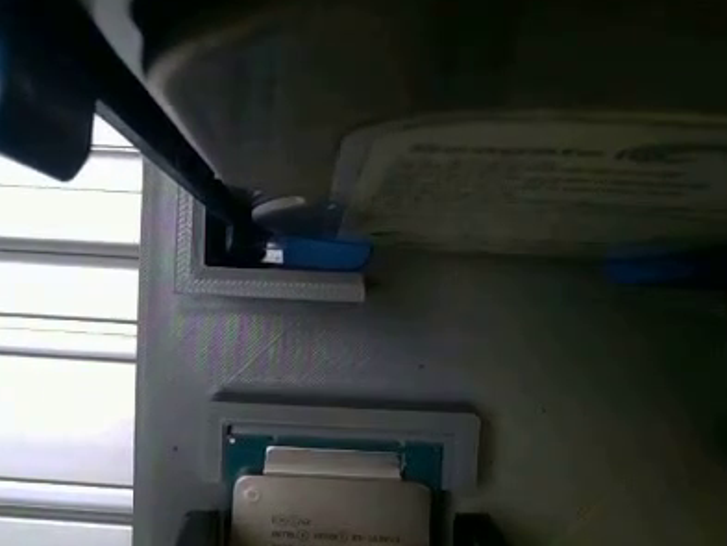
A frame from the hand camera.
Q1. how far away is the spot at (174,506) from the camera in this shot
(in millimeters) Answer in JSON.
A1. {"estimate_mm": 157}

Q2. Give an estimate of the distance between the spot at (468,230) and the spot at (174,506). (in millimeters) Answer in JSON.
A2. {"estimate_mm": 93}

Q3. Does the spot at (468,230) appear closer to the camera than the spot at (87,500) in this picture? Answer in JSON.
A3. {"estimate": true}

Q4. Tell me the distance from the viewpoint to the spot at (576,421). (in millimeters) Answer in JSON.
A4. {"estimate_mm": 165}

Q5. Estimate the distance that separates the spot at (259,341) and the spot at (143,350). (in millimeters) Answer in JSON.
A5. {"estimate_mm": 26}

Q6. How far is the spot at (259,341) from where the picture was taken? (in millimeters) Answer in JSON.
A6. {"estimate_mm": 159}

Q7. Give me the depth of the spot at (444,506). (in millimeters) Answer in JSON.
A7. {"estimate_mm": 156}

